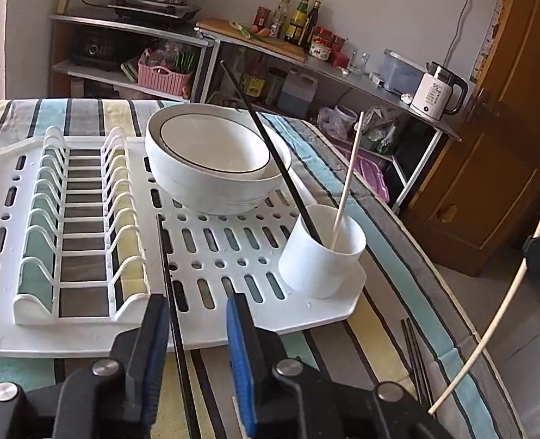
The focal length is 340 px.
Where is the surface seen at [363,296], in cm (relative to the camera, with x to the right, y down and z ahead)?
(10.7, 8.4, 35.9)

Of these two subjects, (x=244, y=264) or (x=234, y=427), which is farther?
(x=244, y=264)

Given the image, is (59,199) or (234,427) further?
(59,199)

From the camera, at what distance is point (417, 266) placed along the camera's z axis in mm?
443

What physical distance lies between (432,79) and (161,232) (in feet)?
4.336

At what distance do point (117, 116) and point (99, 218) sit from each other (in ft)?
0.763

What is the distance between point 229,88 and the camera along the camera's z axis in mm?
1529

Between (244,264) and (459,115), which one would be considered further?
(459,115)

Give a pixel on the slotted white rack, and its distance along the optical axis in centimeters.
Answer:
(236,251), 33.0 centimeters

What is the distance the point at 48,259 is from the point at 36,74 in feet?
4.492

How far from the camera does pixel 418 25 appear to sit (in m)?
1.398

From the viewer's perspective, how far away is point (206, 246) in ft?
1.047

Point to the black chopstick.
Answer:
[174,315]

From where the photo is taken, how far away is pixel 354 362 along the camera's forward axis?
0.287m

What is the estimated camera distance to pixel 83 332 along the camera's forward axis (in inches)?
7.92

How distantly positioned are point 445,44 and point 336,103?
0.733 metres

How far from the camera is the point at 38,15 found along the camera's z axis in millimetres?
913

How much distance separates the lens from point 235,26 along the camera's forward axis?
48.11 inches

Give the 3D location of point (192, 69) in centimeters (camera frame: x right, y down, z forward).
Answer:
(-29.6, -61.4, 123.9)
